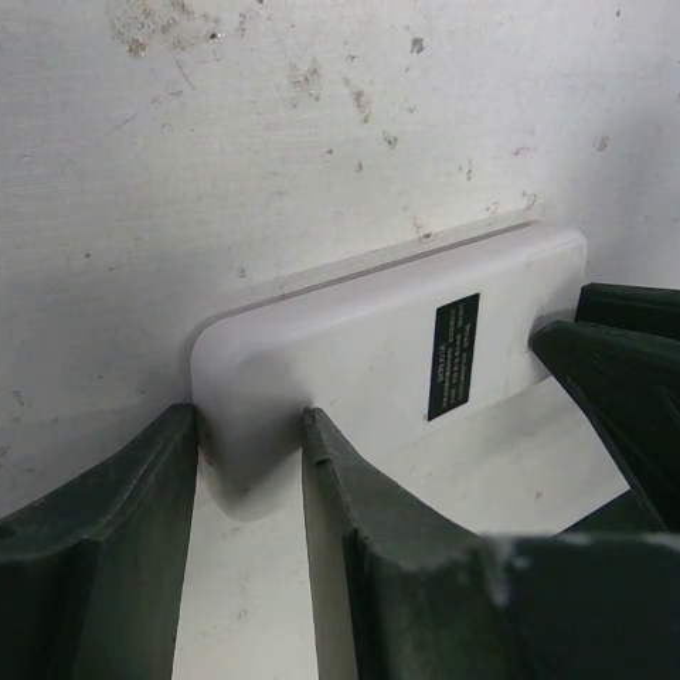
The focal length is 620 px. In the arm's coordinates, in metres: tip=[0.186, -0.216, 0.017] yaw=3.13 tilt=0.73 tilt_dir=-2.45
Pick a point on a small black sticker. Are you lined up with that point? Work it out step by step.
Small black sticker: pixel (459, 312)
Spot straight below the gripper: (249, 417)
Gap right in the image ≈ 0.062 m
Gap up in the image ≈ 0.017 m
Image right, in the arm's axes = (cos(yaw), sin(yaw)) = (cos(3.13), sin(3.13)) = (-1.000, 0.012)
Image up, in the arm's axes = (-sin(yaw), cos(yaw)) = (-0.012, -1.000)
Move = gap right × image right + gap up × image up = 0.062 × (-1.000, 0.012) + 0.017 × (-0.012, -1.000) = (-0.062, -0.016) m
New position = tip + move = (0.186, -0.216) + (-0.062, -0.016) = (0.124, -0.232) m
Distance to move = √((-0.062)² + (-0.016)²) = 0.064 m
Lined up (within 0.02 m)? 0.064 ≥ 0.02, so no
